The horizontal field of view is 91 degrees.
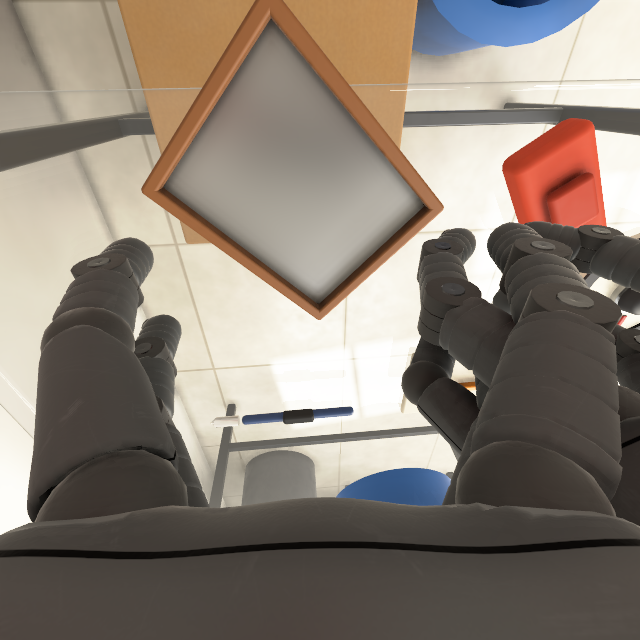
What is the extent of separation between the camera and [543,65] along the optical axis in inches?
34.37

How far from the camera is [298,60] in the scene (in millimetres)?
245

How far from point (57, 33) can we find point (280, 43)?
36.49 inches

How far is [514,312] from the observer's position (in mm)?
85

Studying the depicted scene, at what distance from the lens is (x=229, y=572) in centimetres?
2.8

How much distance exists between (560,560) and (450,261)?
0.336 ft

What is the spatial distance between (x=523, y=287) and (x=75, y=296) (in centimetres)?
12.1

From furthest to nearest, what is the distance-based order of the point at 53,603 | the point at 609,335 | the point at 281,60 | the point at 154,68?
1. the point at 154,68
2. the point at 281,60
3. the point at 609,335
4. the point at 53,603

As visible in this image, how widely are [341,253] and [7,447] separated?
31.40 inches

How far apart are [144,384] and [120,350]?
0.035 ft

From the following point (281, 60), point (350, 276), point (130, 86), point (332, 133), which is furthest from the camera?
point (130, 86)

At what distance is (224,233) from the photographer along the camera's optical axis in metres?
0.321

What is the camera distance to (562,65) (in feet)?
2.876

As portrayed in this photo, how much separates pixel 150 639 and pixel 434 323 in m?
0.096

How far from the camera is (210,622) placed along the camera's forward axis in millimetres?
25

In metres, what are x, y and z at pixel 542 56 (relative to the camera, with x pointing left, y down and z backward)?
(-0.612, -0.724, -0.861)

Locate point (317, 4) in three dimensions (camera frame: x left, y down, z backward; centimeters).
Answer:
(0.4, -50.9, -50.6)

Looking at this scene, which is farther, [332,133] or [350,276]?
[350,276]

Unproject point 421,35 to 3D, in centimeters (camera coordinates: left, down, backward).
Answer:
(-22.5, -63.1, -69.4)

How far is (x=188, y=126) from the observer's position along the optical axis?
0.824 feet

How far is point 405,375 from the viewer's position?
5.03 inches

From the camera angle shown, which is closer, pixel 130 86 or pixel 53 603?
pixel 53 603

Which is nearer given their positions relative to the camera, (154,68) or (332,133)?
(332,133)
